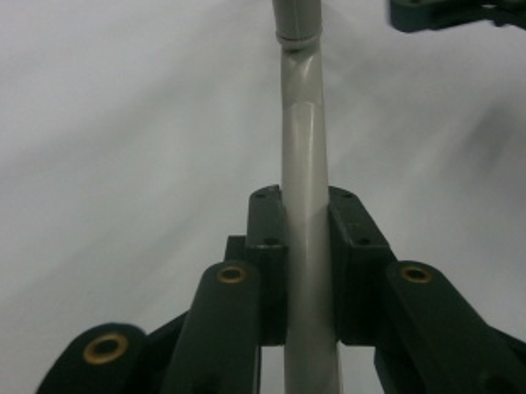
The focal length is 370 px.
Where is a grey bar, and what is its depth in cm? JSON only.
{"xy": [305, 242], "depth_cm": 9.3}
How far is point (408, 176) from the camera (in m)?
0.236
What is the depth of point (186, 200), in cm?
18.8
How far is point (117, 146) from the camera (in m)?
0.193
